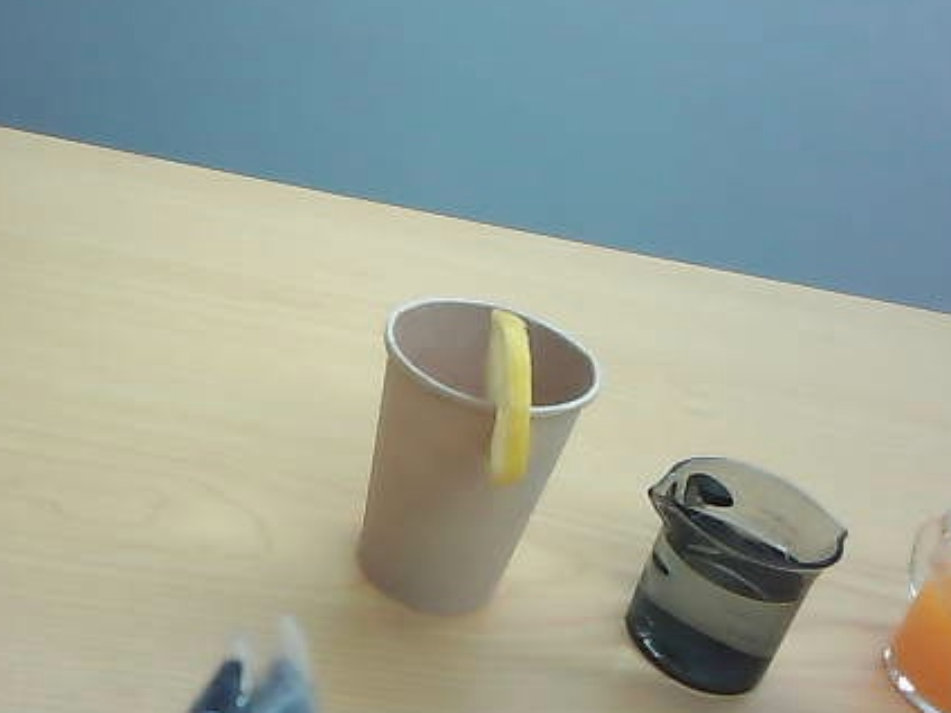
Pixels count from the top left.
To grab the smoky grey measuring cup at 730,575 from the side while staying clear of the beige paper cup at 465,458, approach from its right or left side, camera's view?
right
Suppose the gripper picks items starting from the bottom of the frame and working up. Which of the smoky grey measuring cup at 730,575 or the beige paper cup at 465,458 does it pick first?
the smoky grey measuring cup
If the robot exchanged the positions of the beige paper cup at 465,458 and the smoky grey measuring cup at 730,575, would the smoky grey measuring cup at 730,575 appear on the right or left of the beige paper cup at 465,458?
left
